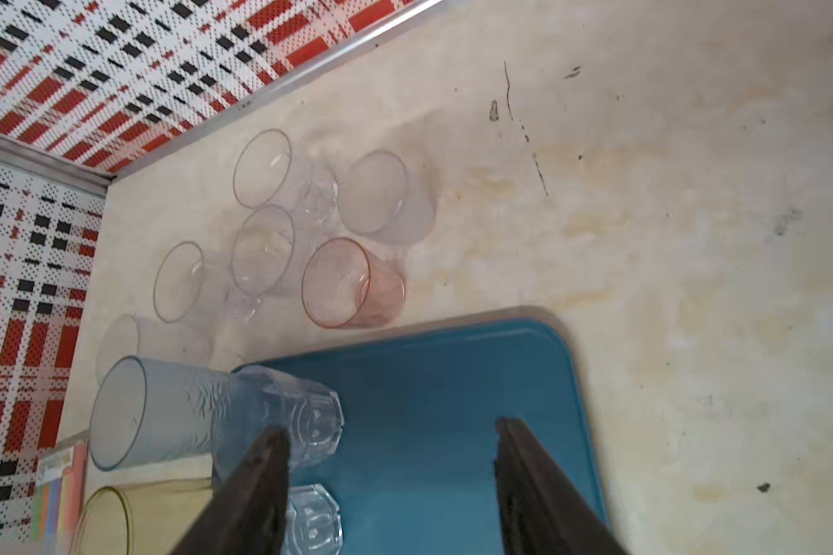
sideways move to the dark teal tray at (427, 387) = right by 0.034 meters
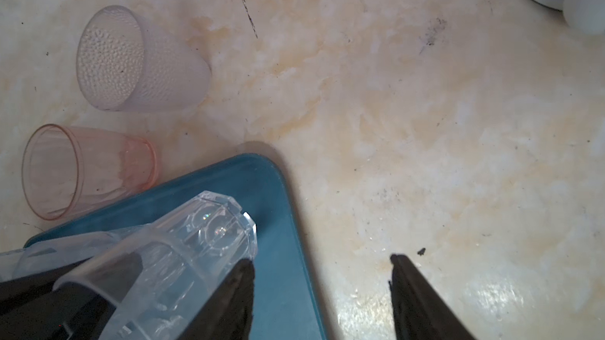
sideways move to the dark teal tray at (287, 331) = left by 0.028 meters
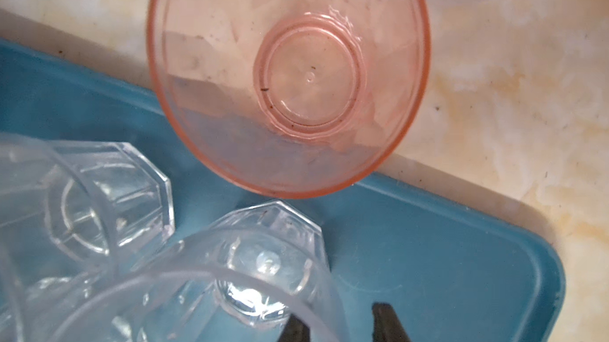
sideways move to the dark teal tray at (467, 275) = right by 0.073 meters
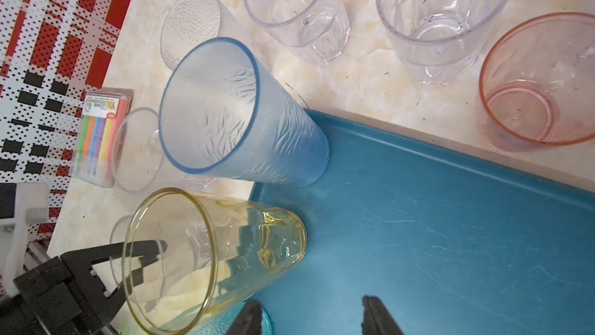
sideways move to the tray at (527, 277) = right by 0.167 meters
